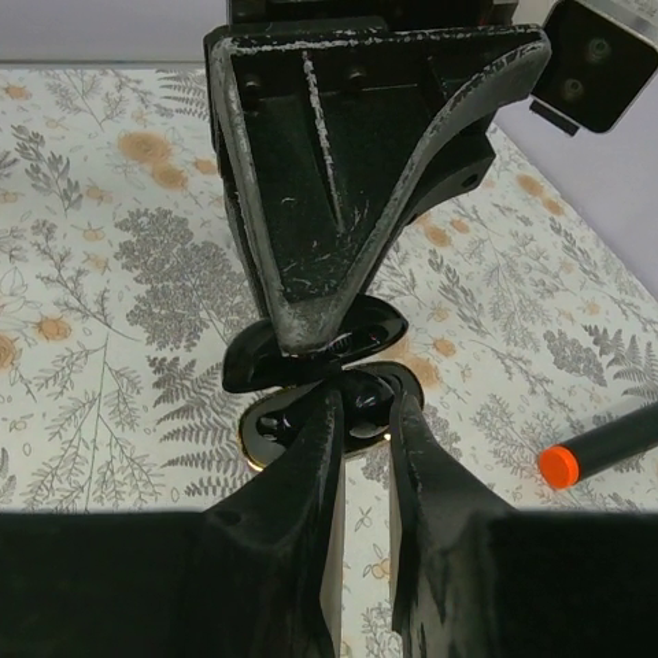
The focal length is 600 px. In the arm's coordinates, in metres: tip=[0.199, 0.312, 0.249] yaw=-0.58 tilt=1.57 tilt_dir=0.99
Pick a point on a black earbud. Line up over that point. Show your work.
Black earbud: at (365, 385)
Spot straight below the gripper: (367, 408)
Error right in the picture ≈ -0.002 m
Error up in the picture ≈ 0.005 m
Picture right, in the arm's axes = (cos(yaw), sin(yaw)) = (cos(-0.58), sin(-0.58)) = (0.836, -0.548)
Picture up, in the arm's axes = (-sin(yaw), cos(yaw)) = (0.548, 0.836)
Move = error right * picture right + error up * picture up = -0.002 * (0.836, -0.548) + 0.005 * (0.548, 0.836) = (0.001, 0.005) m
New position = tip + move = (0.199, 0.312) + (0.001, 0.005) = (0.200, 0.317) m
Length of the move = sqrt(0.001^2 + 0.005^2) = 0.005 m
Lined up to begin with (within 0.02 m)? 0.005 < 0.02, so yes
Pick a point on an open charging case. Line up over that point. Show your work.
Open charging case: at (315, 351)
Spot straight below the gripper: (367, 408)
Error right in the picture ≈ -0.015 m
Error up in the picture ≈ 0.012 m
Picture right, in the arm's axes = (cos(yaw), sin(yaw)) = (cos(-0.58), sin(-0.58)) = (0.836, -0.548)
Picture up, in the arm's axes = (-sin(yaw), cos(yaw)) = (0.548, 0.836)
Move = error right * picture right + error up * picture up = -0.015 * (0.836, -0.548) + 0.012 * (0.548, 0.836) = (-0.006, 0.018) m
New position = tip + move = (0.199, 0.312) + (-0.006, 0.018) = (0.193, 0.330) m
Length of the move = sqrt((-0.006)^2 + 0.018^2) = 0.019 m
Lined up to begin with (within 0.02 m)? 0.019 < 0.02, so yes
